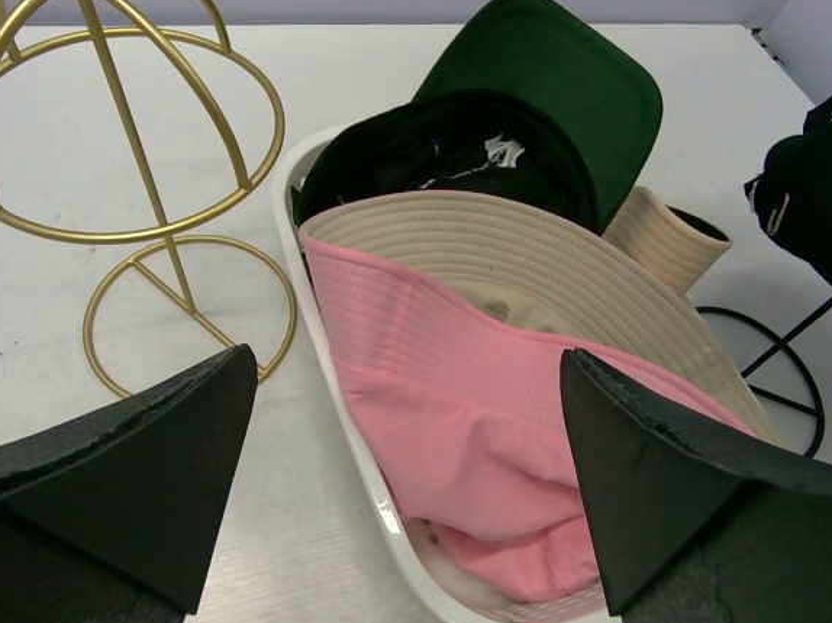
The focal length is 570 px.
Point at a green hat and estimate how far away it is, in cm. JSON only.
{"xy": [523, 47], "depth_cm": 40.4}
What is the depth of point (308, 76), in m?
0.576
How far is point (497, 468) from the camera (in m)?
0.303
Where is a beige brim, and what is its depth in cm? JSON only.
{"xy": [529, 267], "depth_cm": 36.5}
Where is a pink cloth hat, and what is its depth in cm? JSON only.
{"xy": [450, 387], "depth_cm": 31.5}
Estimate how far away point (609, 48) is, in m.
0.411
